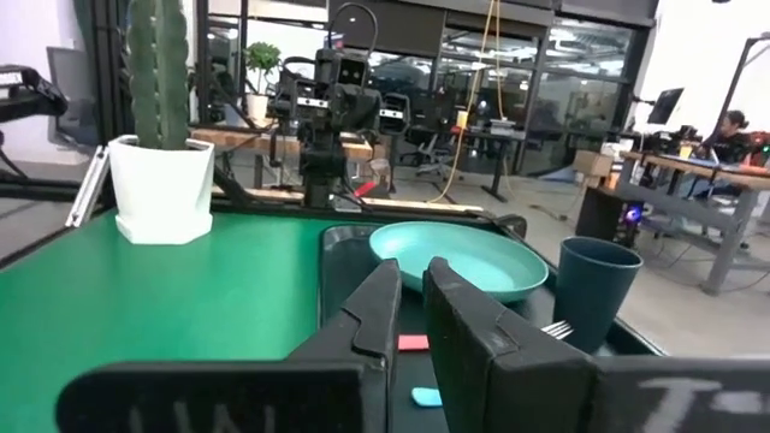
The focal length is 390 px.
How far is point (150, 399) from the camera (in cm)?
3.4
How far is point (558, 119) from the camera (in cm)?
536.3
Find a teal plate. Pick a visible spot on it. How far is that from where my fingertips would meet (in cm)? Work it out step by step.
Where the fingertips would meet: at (422, 281), depth ≈ 10.9 cm
Teal plate: at (487, 257), depth ≈ 62.1 cm
Forward = object depth − fingertip depth = 62.1 − 10.9 = 51.2 cm
Right of the fingertips ≈ 15.4 cm
Down from the fingertips ≈ 5.0 cm
Straight-line distance = √(forward² + right² + down²) = √(51.2² + 15.4² + 5.0²) = 53.7 cm
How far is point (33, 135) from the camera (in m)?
3.425
